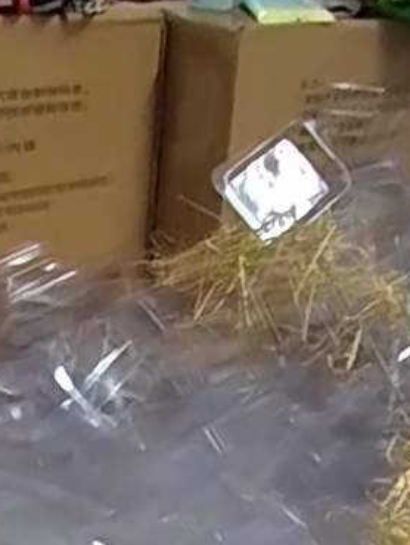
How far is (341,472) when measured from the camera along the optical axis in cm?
58.2

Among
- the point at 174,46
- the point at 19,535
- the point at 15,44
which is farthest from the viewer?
the point at 174,46

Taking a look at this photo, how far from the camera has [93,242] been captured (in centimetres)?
67.7

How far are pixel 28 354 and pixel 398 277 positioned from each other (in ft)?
0.85

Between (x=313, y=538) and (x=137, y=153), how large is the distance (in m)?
0.32

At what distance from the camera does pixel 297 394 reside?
0.59 meters

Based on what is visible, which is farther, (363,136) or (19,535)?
(363,136)

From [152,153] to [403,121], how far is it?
7.55 inches

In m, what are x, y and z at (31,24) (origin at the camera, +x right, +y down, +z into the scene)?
(-0.111, -0.158, 0.592)

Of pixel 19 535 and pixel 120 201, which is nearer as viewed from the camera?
pixel 19 535

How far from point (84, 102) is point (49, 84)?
1.34 inches

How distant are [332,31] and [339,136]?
0.08m

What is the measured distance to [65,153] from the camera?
25.42 inches

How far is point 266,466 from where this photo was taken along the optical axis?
1.935 feet

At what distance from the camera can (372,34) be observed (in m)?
0.70

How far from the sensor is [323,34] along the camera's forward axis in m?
0.67

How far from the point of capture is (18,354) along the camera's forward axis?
2.113ft

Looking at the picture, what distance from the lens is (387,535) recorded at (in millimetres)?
479

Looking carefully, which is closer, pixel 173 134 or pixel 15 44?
pixel 15 44

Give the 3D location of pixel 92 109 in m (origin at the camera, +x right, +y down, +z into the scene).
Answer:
(-0.079, -0.114, 0.650)

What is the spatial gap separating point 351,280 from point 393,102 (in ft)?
0.67

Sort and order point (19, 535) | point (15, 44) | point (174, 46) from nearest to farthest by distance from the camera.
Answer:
point (19, 535), point (15, 44), point (174, 46)

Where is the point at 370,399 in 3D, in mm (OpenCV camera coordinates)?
(102, 80, 582)
